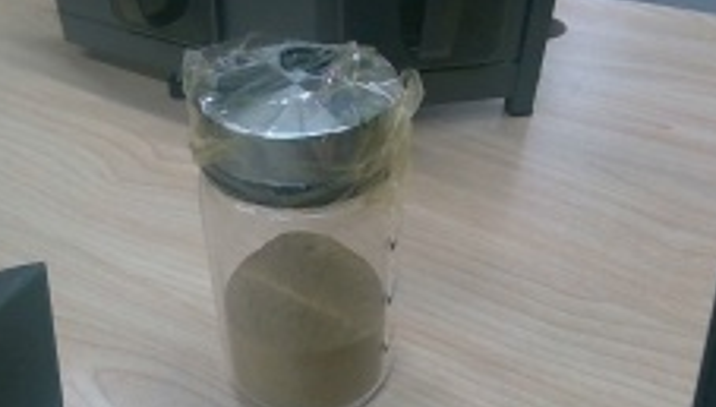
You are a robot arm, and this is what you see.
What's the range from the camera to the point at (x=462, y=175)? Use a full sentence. From the lens, the point at (x=462, y=175) is about 37.1 centimetres away.
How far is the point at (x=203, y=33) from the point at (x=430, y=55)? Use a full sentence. The distance of the point at (x=203, y=33) from the point at (x=430, y=55) is about 14.6 centimetres.
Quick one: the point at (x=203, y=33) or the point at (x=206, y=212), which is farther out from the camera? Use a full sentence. From the camera's viewpoint, the farther of the point at (x=206, y=212) and the point at (x=203, y=33) is the point at (x=203, y=33).
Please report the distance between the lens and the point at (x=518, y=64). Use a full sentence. The camera's distance to the point at (x=518, y=64) comes out to 39.8 centimetres.
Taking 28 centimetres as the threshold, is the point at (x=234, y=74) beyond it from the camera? Nope
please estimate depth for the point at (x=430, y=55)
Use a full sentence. The depth of the point at (x=430, y=55) is 35.5 centimetres.
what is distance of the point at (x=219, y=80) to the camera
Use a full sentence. The z-distance from the camera to the point at (x=219, y=80) is 19.7 centimetres.
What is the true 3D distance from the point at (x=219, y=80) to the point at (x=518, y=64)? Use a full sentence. In the real scene, the point at (x=219, y=80) and the point at (x=518, y=64) are separated by 24.3 centimetres, point to point.
